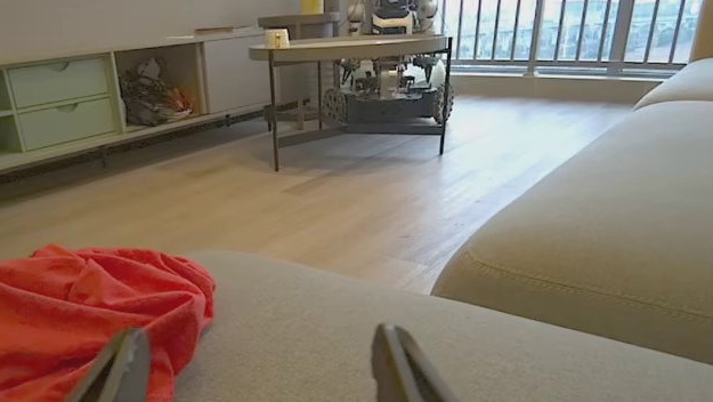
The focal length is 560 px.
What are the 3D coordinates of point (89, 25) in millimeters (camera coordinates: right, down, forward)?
(-1211, -804, 2551)

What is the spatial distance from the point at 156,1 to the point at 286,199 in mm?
1491

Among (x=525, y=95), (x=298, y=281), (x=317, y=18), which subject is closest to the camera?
(x=298, y=281)

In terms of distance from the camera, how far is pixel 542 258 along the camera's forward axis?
648mm

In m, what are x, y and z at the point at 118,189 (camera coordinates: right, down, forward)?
(-0.940, -0.058, 2.156)

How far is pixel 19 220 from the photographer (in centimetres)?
181.4

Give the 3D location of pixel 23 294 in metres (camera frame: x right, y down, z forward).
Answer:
(-0.212, 0.057, 0.328)

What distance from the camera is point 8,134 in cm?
200.0

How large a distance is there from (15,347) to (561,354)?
1.149 ft

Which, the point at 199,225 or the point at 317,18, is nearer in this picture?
the point at 199,225

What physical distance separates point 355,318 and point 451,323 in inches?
2.79

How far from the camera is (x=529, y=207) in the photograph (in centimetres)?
78.3

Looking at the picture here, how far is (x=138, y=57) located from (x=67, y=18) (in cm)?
37.1

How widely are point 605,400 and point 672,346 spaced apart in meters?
0.27

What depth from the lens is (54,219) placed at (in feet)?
6.02

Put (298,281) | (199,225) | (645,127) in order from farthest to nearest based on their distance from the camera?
1. (199,225)
2. (645,127)
3. (298,281)

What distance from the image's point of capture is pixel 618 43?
3833 mm

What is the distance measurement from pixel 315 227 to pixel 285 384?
1.39m

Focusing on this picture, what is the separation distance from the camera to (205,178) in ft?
7.51

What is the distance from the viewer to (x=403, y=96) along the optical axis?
3.15m

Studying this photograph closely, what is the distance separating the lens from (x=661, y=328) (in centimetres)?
57.0

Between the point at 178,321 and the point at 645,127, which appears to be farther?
the point at 645,127

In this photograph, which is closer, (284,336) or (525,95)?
(284,336)
